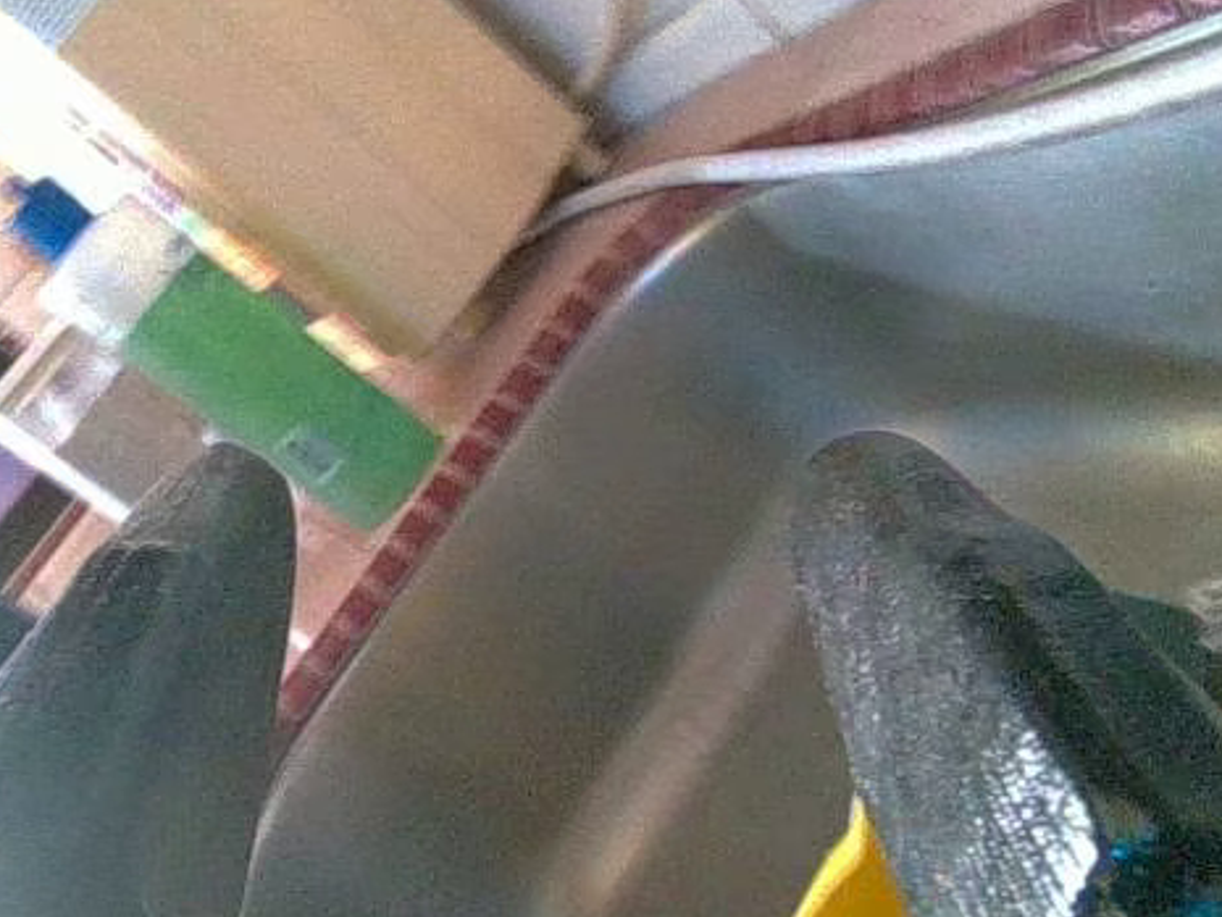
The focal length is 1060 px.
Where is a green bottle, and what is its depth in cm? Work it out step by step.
Position in the image: (135, 282)
Opposite edges: (205, 418), (285, 307)
Apparent size = sqrt((285 - 205)^2 + (418 - 307)^2) = 137 px
True size ≈ 5.8 cm
Distance from the camera = focal length * true size / apparent size = 1060 * 5.8 / 137 = 44.9 cm
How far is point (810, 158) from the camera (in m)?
0.316
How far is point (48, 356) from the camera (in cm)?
80.4
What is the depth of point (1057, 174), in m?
0.248
